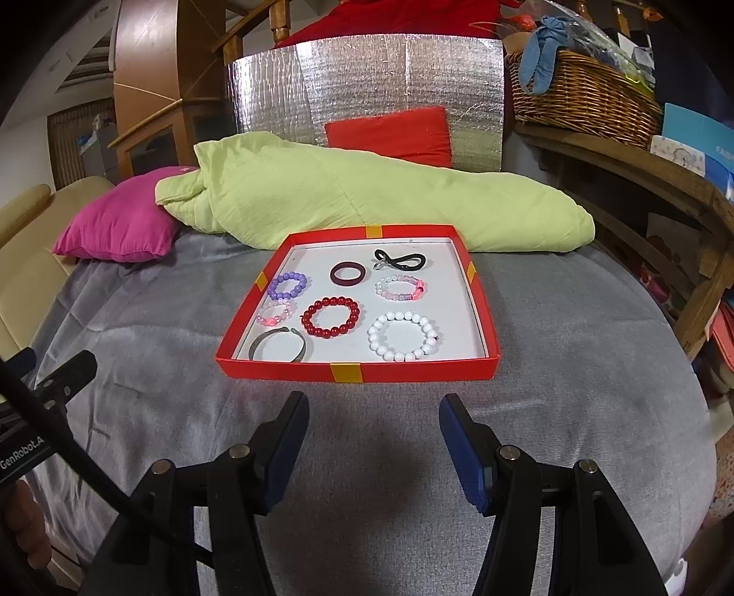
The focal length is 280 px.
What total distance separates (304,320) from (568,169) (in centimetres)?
108.5

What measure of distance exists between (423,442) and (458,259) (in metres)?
0.262

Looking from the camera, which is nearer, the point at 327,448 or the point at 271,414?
the point at 327,448

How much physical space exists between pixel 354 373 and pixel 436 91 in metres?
0.969

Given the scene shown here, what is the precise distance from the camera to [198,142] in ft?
2.336

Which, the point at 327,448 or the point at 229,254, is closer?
the point at 327,448

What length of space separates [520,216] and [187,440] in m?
0.522

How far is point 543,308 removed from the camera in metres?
0.310

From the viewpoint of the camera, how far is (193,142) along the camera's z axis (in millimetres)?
681

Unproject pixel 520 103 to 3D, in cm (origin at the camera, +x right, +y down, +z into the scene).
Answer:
(41.2, -60.8, 52.0)

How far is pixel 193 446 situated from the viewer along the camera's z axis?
198 mm

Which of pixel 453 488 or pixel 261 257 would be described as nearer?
pixel 453 488

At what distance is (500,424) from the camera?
201 millimetres

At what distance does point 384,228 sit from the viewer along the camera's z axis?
41.8cm

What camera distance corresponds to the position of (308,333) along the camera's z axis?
11.46 inches

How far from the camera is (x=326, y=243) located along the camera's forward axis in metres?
0.437

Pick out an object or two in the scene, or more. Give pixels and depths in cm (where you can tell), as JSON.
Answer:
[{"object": "grey open bangle", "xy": [276, 350]}, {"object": "light green quilt", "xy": [367, 202], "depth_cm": 41.7}, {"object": "shallow red tray", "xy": [358, 370], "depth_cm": 23.2}, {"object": "black cord", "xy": [400, 260]}, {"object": "dark maroon ring", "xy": [347, 274]}, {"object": "wicker basket", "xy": [583, 103]}]

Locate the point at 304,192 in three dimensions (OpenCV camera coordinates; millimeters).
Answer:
(-109, -213, 415)
